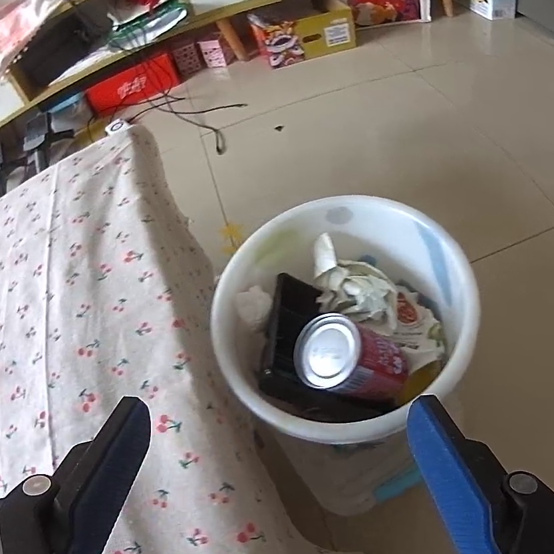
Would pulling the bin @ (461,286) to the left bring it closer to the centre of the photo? Yes
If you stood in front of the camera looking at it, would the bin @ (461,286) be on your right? No
